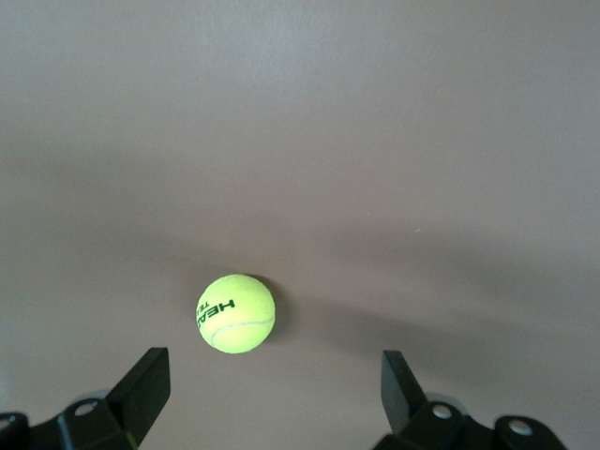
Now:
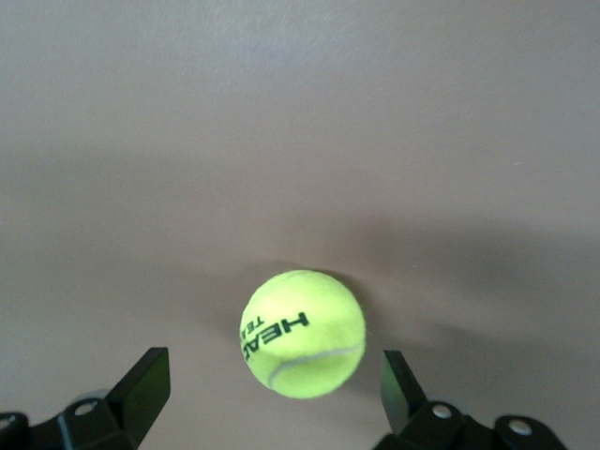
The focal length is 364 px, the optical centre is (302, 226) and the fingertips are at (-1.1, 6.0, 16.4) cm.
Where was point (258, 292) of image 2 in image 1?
[208, 287]
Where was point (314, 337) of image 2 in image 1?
[237, 315]
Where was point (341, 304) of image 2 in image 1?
[257, 296]
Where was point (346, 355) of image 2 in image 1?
[258, 326]
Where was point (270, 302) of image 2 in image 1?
[214, 293]
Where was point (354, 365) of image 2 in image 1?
[265, 333]
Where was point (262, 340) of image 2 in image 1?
[208, 315]
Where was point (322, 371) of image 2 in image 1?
[243, 336]
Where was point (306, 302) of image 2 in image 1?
[235, 294]
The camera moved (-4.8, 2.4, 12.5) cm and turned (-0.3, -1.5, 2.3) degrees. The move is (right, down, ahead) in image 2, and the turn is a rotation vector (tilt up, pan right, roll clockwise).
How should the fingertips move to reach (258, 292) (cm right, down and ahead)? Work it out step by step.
Match in image 1: (208, 287)
Lens distortion: small
With the camera's turn undone = (208, 287) rotated by (0.3, 1.5, -2.3) degrees = (221, 288)
Parallax in x = 221 - 258 = -37 px
Pixels from centre = 221 - 302 = -81 px
Depth = (focal length · move right - pixels from centre · move ahead) / parallax = (364 · (-4.8) - (-81) · 12.5) / (-37) = (-1747.2 - (-1012.5)) / (-37) = -734.7 / (-37) = 19.9 cm
Right of the camera = (x - centre x) · depth / focal length = (258 - 302) · 19.9 / 364 = -2.4 cm
Down from the camera = (y - centre y) · depth / focal length = (292 - 226) · 19.9 / 364 = 3.6 cm
Offset = (right, down, depth) - fingertips = (-2.4, 3.6, 19.9) - (-1.1, 6.0, 16.4) = (-1.3, -2.4, 3.5) cm
Would closing now pinch that exact spot? no
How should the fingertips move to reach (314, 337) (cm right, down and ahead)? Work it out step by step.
Match in image 1: (237, 315)
Lens distortion: small
With the camera's turn undone = (237, 315) rotated by (0.3, 1.5, -2.3) degrees = (250, 315)
Parallax in x = 250 - 314 = -64 px
Pixels from centre = 250 - 302 = -52 px
Depth = (focal length · move right - pixels from centre · move ahead) / parallax = (364 · (-4.8) - (-52) · 12.5) / (-64) = (-1747.2 - (-650)) / (-64) = -1097.2 / (-64) = 17.1 cm
Right of the camera = (x - centre x) · depth / focal length = (314 - 302) · 17.1 / 364 = 0.6 cm
Down from the camera = (y - centre y) · depth / focal length = (337 - 226) · 17.1 / 364 = 5.2 cm
Offset = (right, down, depth) - fingertips = (0.6, 5.2, 17.1) - (-1.1, 6.0, 16.4) = (1.7, -0.8, 0.7) cm
Would closing now pinch that exact spot? maybe
